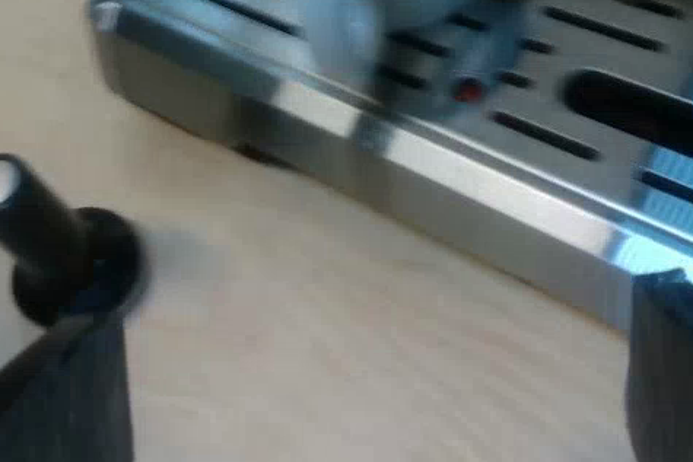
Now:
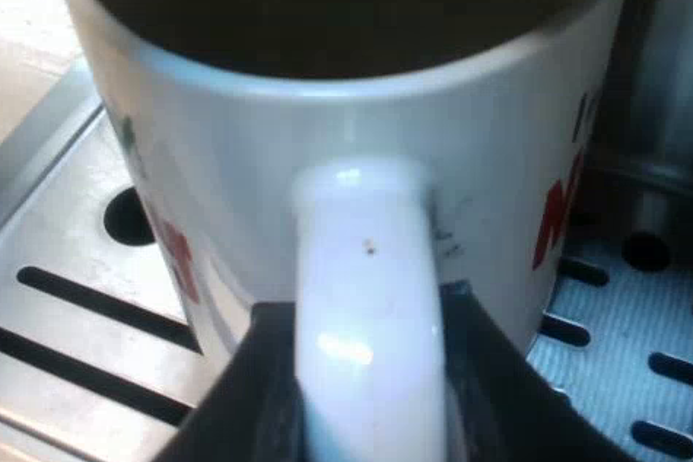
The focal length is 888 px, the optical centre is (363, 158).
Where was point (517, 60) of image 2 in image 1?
out of view
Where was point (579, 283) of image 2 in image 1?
out of view
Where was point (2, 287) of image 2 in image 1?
out of view
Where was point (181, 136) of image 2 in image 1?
out of view
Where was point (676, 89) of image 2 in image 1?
out of view
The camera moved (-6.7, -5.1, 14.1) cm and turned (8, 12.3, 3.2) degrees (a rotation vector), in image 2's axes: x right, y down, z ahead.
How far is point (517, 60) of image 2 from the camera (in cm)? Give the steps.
In image 1: out of view, so can't triangulate
Estimated depth ≈ 11.2 cm
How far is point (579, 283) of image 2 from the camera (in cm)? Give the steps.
In image 1: out of view, so can't triangulate
Estimated depth ≈ 19.5 cm
